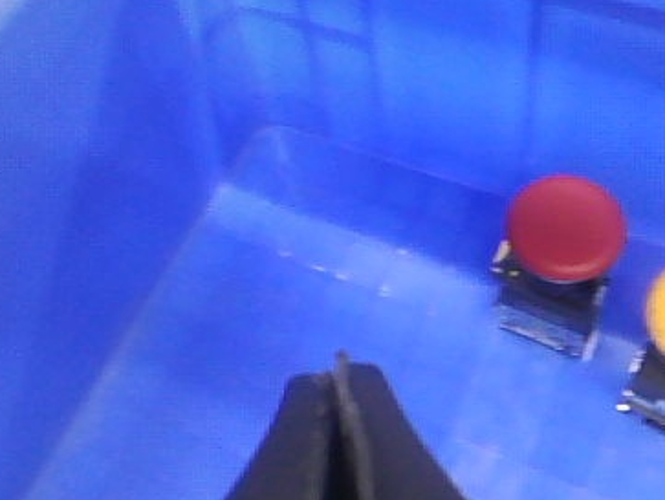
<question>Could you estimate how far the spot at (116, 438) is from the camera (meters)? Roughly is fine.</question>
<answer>About 0.34 meters.</answer>
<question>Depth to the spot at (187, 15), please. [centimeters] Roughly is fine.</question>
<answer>About 32 centimeters.</answer>
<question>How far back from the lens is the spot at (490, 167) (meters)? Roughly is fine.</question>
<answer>About 0.36 meters.</answer>
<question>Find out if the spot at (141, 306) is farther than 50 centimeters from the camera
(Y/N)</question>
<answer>N.</answer>
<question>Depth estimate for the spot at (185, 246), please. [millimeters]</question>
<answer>About 381 millimeters.</answer>
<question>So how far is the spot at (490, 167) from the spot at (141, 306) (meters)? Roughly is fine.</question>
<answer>About 0.15 meters.</answer>
